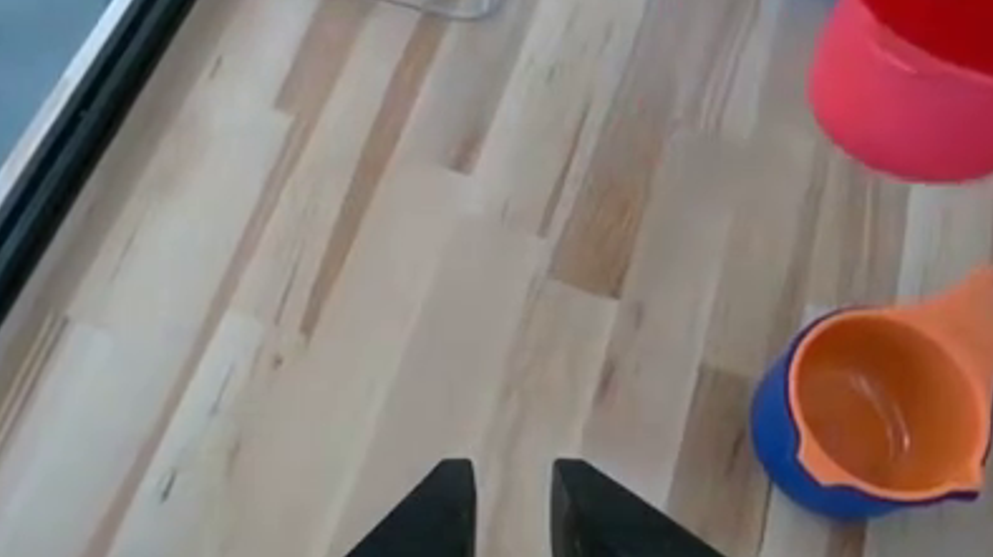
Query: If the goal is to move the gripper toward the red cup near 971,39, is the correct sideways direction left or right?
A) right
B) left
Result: A
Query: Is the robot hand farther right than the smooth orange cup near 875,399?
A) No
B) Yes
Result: A
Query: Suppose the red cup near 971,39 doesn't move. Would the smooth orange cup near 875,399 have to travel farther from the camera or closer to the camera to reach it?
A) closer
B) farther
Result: A
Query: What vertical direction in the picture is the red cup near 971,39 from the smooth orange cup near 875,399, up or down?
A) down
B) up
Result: B
